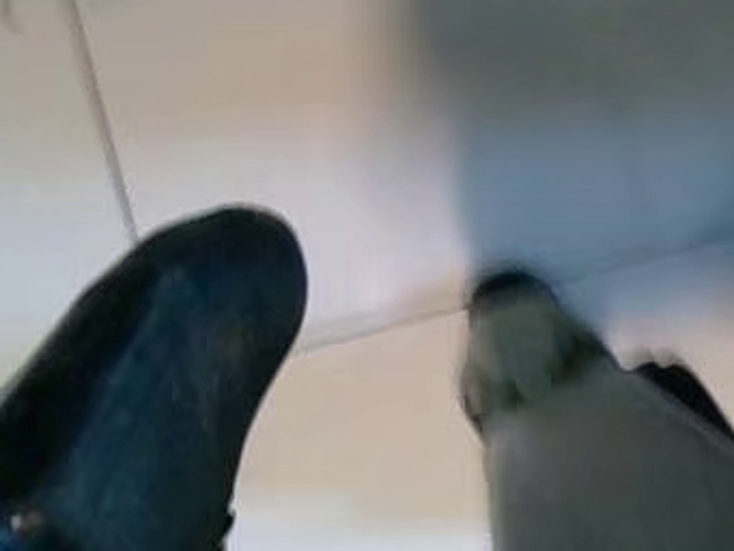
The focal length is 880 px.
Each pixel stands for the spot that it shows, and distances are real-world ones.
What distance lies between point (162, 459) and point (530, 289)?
56.0 cm

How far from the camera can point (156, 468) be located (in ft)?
0.232

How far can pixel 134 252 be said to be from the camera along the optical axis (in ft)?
0.275

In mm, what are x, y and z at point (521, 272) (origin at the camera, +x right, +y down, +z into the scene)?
(112, -2, 617)

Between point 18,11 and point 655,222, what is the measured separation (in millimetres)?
500

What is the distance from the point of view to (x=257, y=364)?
91 millimetres

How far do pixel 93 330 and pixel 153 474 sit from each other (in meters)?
0.012

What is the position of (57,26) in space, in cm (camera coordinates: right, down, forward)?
(-22.9, -18.6, 67.3)

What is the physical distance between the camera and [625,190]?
0.602 meters

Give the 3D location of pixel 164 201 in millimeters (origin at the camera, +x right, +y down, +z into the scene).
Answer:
(-144, -55, 656)

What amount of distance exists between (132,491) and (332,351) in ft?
1.920

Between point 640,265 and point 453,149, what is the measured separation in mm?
158

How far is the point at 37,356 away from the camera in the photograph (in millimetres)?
74

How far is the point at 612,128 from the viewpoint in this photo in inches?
23.63

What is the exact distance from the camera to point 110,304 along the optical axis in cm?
7.4

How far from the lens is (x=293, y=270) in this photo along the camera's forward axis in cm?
10.1

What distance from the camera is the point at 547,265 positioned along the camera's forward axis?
61.4cm

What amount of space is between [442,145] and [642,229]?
15.5 cm
